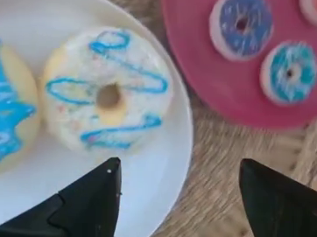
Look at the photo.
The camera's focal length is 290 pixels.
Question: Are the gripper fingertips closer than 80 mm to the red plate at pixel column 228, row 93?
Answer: No.

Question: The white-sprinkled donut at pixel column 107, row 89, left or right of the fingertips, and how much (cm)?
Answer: Left 4.2 cm.

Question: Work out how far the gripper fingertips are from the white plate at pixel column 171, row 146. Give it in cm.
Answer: 9.9 cm.

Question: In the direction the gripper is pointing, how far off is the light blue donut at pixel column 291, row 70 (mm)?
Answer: 132 mm.

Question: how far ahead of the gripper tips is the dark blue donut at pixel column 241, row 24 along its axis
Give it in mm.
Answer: 122 mm.

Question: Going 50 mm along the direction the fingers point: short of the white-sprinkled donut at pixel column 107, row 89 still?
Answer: Yes.

